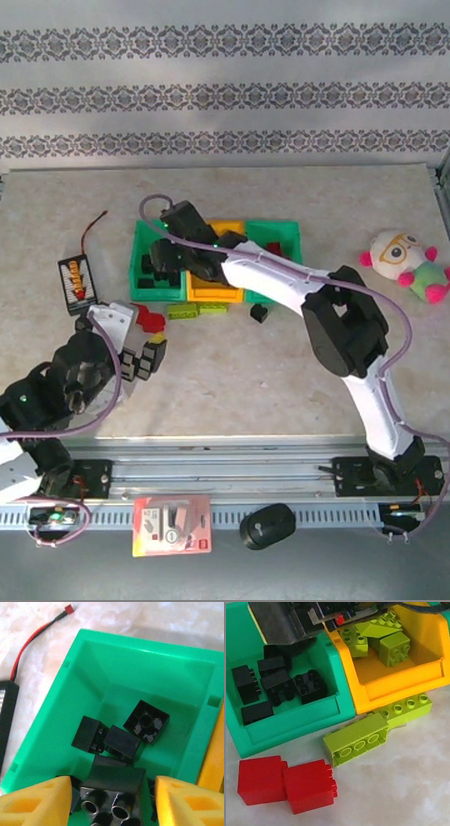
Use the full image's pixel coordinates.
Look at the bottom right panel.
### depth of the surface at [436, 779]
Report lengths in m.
approx. 0.291 meters

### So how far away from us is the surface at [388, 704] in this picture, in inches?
approx. 12.5 inches

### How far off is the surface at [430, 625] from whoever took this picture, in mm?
approx. 326 millimeters

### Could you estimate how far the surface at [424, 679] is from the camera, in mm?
approx. 317 millimeters

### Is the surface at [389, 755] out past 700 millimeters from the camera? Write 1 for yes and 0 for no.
0

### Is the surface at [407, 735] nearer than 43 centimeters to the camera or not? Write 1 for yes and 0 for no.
1

